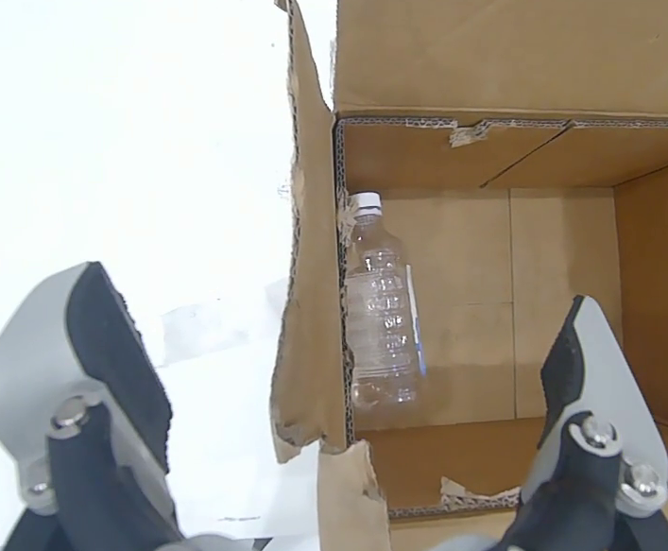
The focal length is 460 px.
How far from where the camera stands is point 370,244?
37.8cm

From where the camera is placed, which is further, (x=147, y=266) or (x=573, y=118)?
(x=147, y=266)

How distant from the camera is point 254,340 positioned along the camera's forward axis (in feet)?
1.347

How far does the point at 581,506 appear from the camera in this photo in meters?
0.072

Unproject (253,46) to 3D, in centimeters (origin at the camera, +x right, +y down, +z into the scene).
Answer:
(-7.6, -21.6, 42.5)

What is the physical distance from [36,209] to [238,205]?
7.04 inches

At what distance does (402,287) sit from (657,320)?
0.233 meters

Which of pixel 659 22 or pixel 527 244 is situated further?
pixel 527 244

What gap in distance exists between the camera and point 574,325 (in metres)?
0.109

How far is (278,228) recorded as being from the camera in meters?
0.419

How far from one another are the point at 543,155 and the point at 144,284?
350 millimetres

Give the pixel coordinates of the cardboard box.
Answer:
(558,59)

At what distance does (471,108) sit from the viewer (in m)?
0.268

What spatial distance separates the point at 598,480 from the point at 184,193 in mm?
398

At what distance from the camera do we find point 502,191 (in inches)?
16.91

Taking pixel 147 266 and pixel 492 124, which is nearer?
pixel 492 124

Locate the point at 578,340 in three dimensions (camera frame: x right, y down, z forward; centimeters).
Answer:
(5.8, 1.5, 10.5)

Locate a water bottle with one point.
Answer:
(382,314)

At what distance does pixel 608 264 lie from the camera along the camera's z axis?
0.434 m
